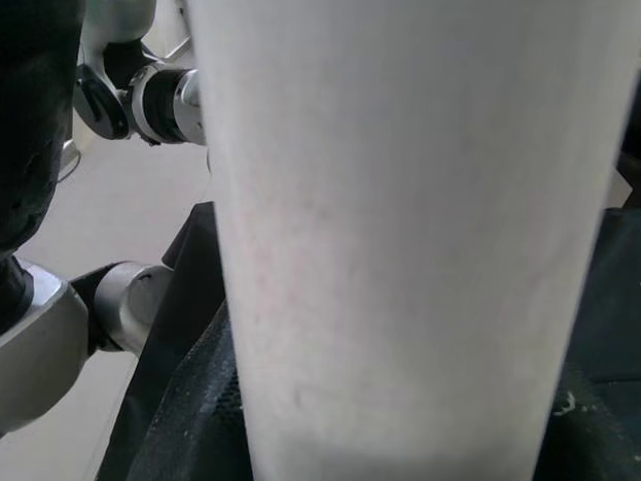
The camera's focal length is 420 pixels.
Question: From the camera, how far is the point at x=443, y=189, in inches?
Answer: About 1.7 inches.

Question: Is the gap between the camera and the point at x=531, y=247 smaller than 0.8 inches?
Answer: No.

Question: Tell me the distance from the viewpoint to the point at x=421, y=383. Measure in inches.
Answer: About 2.1 inches.

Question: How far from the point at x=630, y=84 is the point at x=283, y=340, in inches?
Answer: About 1.9 inches.

